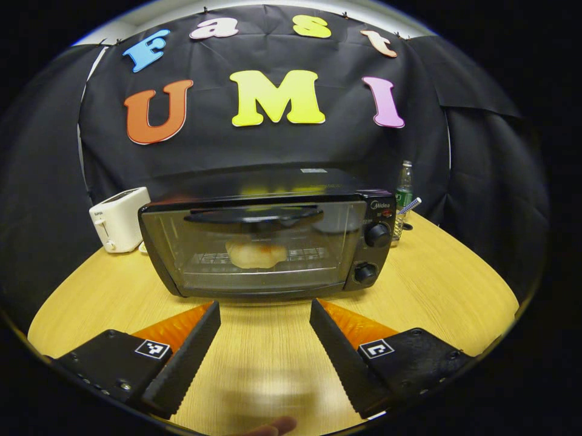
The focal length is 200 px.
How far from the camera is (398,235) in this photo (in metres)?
0.41

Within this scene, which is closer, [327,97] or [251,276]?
[251,276]

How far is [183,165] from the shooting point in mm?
589

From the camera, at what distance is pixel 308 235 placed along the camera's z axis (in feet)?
0.75

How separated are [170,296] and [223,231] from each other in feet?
0.67

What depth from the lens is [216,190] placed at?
24.7 cm

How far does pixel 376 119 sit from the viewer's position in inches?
24.71

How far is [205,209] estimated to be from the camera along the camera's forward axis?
19.9 centimetres

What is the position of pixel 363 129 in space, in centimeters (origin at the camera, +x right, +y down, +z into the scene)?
(29.1, -38.5, 64.5)

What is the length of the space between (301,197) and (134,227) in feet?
1.53

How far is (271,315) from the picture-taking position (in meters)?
0.26

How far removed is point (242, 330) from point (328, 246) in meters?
0.18

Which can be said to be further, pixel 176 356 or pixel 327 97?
pixel 327 97

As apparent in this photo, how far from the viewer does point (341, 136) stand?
0.65 m

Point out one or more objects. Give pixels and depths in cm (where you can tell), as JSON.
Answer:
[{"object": "white toaster", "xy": [119, 219], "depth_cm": 33.8}, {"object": "plastic bottle", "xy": [404, 194], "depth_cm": 51.9}, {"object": "black electric oven", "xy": [271, 243], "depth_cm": 22.9}, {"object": "wooden table", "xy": [429, 284]}]

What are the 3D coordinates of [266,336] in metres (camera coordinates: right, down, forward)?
(-0.028, 0.184, 0.215)

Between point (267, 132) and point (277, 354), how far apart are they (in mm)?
688

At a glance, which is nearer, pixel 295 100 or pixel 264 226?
pixel 264 226
